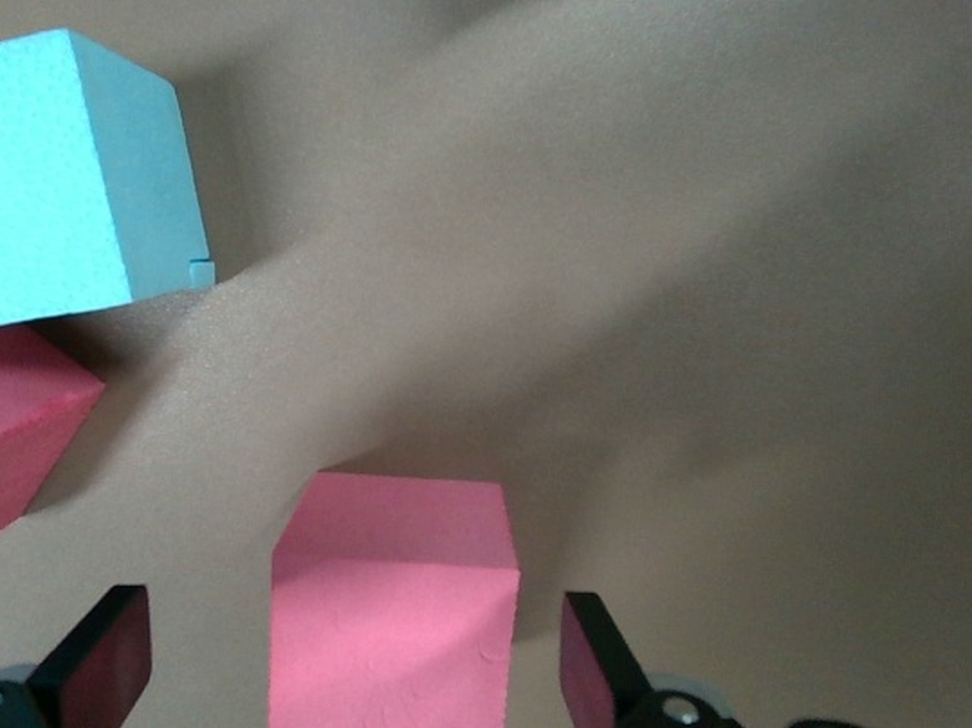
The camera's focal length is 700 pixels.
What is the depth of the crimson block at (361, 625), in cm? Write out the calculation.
Real size ≈ 5.8 cm
Edges: (272, 619), (511, 636)
Size in pixels = sqrt((511 - 272)^2 + (636 - 619)^2) = 240 px
Depth = focal length * real size / size in pixels = 700 * 5.8 / 240 = 16.9 cm
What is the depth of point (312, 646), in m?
0.17
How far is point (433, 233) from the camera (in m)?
0.21
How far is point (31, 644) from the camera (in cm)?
24.4
